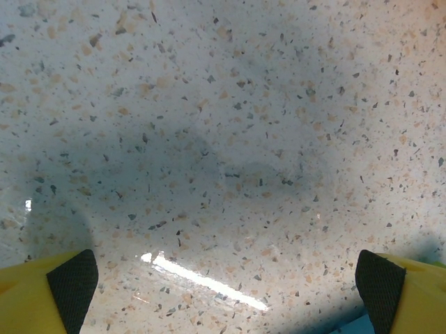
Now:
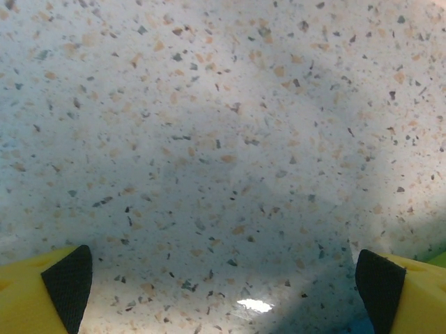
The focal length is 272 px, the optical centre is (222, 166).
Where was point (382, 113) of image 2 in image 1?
[386, 165]
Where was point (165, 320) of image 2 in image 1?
[198, 323]
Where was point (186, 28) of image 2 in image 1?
[248, 82]
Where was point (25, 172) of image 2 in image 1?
[90, 196]
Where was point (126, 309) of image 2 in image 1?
[166, 315]
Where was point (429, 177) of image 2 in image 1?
[410, 216]
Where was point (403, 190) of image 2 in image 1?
[390, 225]
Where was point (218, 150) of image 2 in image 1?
[260, 187]
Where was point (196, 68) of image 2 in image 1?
[252, 117]
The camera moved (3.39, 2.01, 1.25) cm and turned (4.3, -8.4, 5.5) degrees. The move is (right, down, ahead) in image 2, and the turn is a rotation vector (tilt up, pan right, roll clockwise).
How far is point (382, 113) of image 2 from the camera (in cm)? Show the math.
Match in image 1: (386, 165)
Lens distortion: small
Without the rotation = (386, 165) rotated by (-4.3, 8.4, -5.5) degrees = (446, 167)
Shift in x = 446 - 382 = 64 px
Pixels from centre = 446 - 222 = 224 px
Depth = (focal length * move right - pixels from centre * move ahead) / shift = (272 * 3.39 - 224 * 1.25) / 64 = (922.08 - 280) / 64 = 642.08 / 64 = 10.0 cm
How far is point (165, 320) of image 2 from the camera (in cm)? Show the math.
Match in image 1: (198, 323)
Lens distortion: small
Without the rotation = (198, 323) rotated by (-4.3, 8.4, -5.5) degrees = (255, 352)
Shift in x = 255 - 165 = 90 px
Pixels from centre = 255 - 222 = 33 px
Depth = (focal length * move right - pixels from centre * move ahead) / shift = (272 * 3.39 - 33 * 1.25) / 90 = (922.08 - 41.25) / 90 = 880.83 / 90 = 9.8 cm
